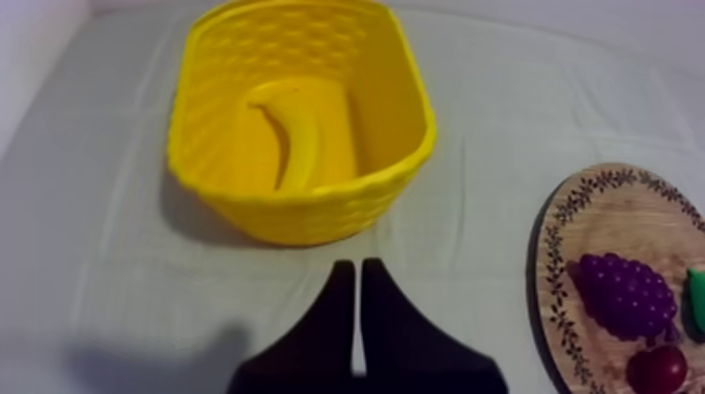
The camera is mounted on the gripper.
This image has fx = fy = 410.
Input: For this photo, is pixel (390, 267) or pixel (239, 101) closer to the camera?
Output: Pixel (390, 267)
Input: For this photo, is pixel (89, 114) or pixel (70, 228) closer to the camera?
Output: Pixel (70, 228)
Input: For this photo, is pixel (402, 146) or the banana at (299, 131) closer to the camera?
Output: Pixel (402, 146)
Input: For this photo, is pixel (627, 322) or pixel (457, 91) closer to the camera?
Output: Pixel (627, 322)
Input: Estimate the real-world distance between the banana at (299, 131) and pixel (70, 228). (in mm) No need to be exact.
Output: 257 mm
